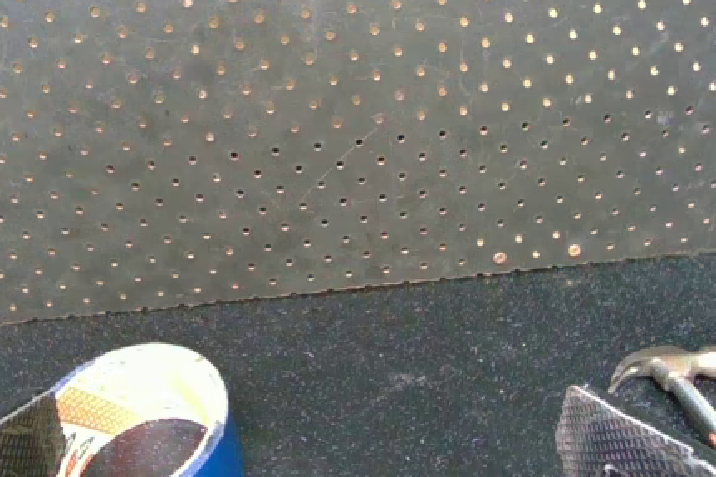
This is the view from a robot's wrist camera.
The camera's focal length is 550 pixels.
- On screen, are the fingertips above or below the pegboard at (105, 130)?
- below
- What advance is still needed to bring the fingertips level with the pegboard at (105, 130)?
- about 0.239 m
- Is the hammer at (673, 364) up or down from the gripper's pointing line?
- down
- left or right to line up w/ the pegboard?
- left
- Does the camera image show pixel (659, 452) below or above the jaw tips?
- below
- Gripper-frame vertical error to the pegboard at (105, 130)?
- down: 0.028 m
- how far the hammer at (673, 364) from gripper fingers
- about 0.256 m
